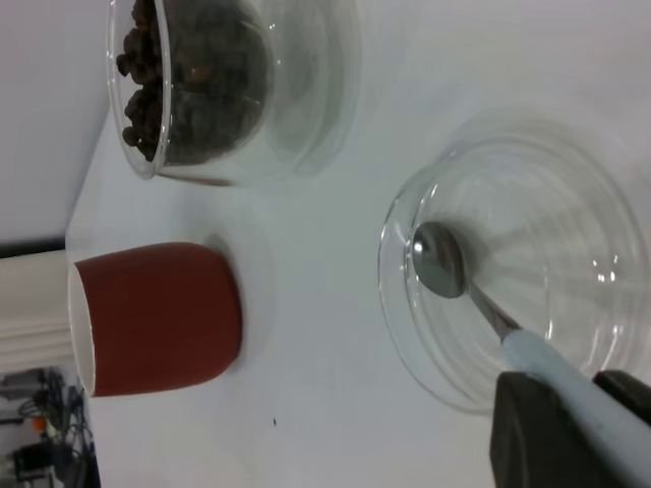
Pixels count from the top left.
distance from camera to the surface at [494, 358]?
The camera is 20.6 centimetres from the surface at [494, 358].

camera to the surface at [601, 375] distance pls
Close to 12.3 centimetres.

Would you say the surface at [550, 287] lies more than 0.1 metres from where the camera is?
Yes.

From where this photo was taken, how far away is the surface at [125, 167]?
Maybe 59.2 centimetres.

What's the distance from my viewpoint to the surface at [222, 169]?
It's about 38.7 centimetres away.

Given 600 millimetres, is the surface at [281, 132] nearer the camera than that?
Yes.

